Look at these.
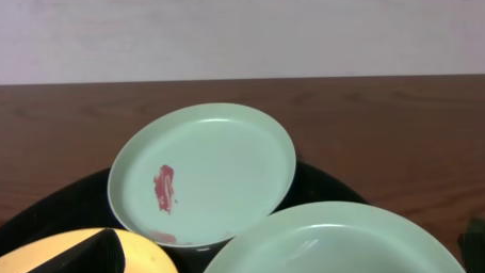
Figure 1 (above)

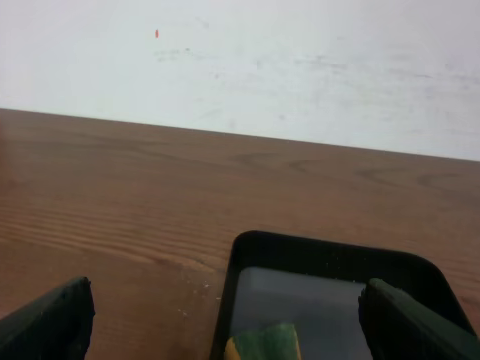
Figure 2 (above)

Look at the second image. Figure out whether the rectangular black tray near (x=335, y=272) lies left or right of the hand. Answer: right
